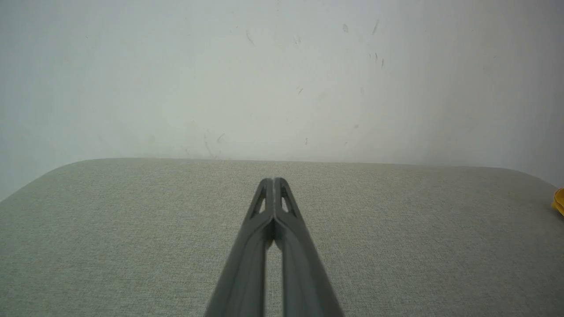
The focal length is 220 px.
**What depth does the camera see the spot at [107, 203] at? Give it in meters.**
around 0.310 m

**Which would the camera see as farther away: the spot at [457, 77] or the spot at [321, 164]?**
the spot at [457, 77]

**What's the depth of the spot at [70, 116] in this frame? Give it in meters.**
around 0.527 m

**Is the spot at [188, 127] less than 0.8 m from the camera?**
yes

**How far is it from the spot at [432, 225] over to the spot at [321, 164]? Give it in meters.**
around 0.207 m

**Where along the depth axis is the spot at [432, 225], counting from the camera? Give it in meters.**
around 0.281 m

**Say the depth of the spot at [440, 214]. Give it in meters.**
around 0.301 m

**Let me check the distance from the spot at [188, 127] to the spot at [440, 214]. Give it in meters.**
around 0.543 m

